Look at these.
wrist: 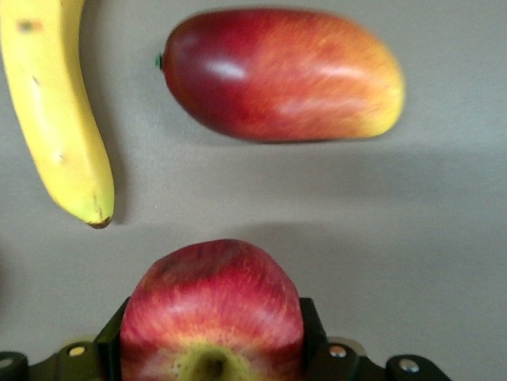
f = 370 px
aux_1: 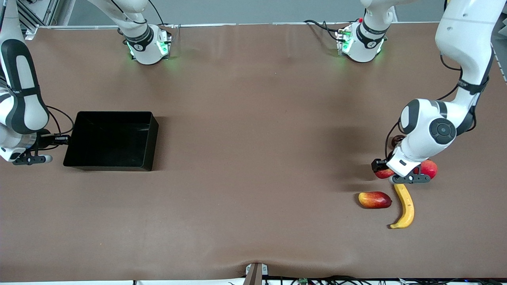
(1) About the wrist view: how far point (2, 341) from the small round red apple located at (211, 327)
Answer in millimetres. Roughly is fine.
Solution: 193
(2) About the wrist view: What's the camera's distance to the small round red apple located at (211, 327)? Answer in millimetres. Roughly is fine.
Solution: 117
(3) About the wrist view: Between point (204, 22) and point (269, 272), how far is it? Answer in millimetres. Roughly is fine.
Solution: 116
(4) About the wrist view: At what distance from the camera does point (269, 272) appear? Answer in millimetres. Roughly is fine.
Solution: 134
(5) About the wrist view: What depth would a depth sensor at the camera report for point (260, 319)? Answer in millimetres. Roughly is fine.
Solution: 119
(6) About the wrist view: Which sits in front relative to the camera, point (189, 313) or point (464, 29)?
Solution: point (189, 313)
